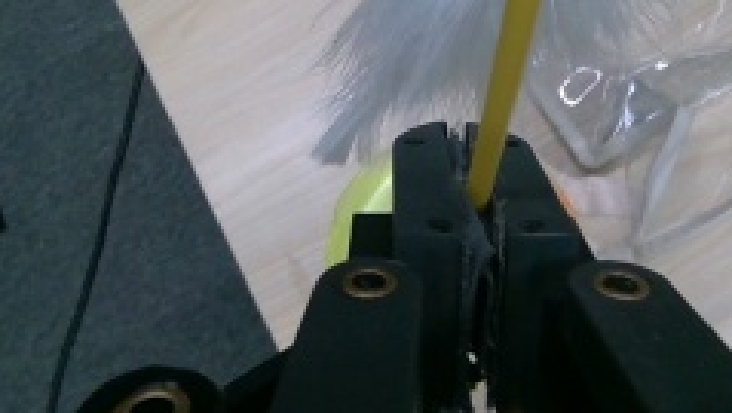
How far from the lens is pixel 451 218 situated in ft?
0.30

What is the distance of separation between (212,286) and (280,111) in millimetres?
696

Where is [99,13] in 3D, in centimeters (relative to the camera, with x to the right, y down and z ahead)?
(-47.4, -34.5, 117.9)

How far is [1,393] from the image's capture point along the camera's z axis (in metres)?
1.11

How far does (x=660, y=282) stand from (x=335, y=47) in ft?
1.25

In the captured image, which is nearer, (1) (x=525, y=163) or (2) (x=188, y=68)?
(1) (x=525, y=163)

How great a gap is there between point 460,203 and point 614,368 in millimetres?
37

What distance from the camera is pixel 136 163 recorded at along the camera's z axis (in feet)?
3.70

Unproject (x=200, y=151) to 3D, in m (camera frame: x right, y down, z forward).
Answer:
(-0.107, -0.037, 0.438)

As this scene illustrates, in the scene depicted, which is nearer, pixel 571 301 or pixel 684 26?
pixel 571 301

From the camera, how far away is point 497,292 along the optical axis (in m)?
0.09

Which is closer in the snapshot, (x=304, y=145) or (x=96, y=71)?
(x=304, y=145)

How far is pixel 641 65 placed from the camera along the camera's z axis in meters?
0.40

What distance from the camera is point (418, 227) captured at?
8.8 centimetres

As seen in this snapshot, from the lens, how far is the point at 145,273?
1.10 m

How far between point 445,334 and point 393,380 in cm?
2.8

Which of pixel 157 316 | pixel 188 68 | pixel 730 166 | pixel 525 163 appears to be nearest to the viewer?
pixel 525 163

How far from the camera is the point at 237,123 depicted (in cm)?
43.7

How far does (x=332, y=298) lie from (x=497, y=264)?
25 millimetres

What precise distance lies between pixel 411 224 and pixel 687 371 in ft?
0.13

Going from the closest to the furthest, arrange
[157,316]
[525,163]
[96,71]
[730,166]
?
1. [525,163]
2. [730,166]
3. [157,316]
4. [96,71]

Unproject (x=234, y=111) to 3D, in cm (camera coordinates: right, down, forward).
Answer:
(-8.6, -6.3, 43.9)

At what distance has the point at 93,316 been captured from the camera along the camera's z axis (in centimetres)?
110.3
